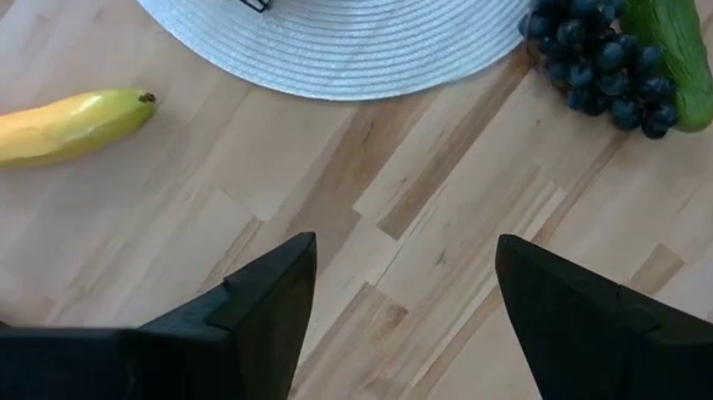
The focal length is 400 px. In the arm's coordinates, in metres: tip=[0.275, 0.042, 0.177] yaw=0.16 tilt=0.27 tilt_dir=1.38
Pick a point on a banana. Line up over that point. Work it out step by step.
Banana: pixel (39, 136)
Going straight down, the gripper lands at: (368, 186)
Offset right in the image ≈ -0.209 m
Offset up in the image ≈ 0.038 m
Image right, in the arm's axes = (cos(yaw), sin(yaw)) = (cos(0.16), sin(0.16)) = (0.987, 0.159)
Image up, in the arm's axes = (-sin(yaw), cos(yaw)) = (-0.159, 0.987)
Move = offset right × image right + offset up × image up = -0.209 × (0.987, 0.159) + 0.038 × (-0.159, 0.987) = (-0.212, 0.004) m
Goal = tip + move = (0.275, 0.042) + (-0.212, 0.004) = (0.063, 0.046) m
Length of the move = √((-0.212)² + 0.004²) = 0.212 m
Lined up before moving (within 0.02 m)? 0.212 ≥ 0.02, so no
